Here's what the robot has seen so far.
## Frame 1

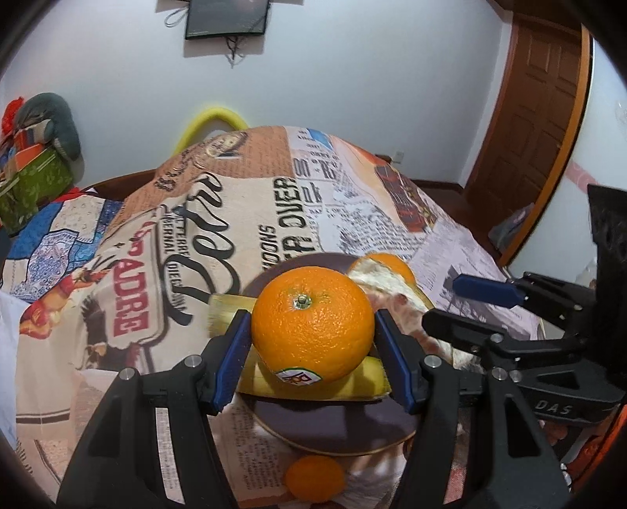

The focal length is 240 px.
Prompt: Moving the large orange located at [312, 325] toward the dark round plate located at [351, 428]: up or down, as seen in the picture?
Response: down

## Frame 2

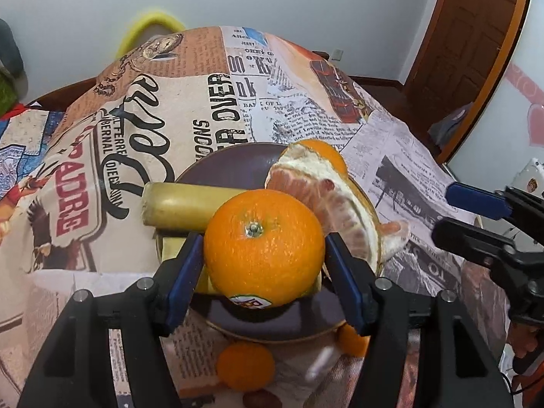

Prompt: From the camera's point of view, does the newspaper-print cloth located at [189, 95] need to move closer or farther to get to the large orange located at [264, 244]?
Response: closer

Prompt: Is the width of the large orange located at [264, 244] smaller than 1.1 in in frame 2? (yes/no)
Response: no

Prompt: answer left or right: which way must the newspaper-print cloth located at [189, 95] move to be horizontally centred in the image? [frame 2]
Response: right

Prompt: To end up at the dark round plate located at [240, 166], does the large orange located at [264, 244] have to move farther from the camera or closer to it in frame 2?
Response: farther

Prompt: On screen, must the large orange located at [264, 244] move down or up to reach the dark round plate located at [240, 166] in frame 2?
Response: up

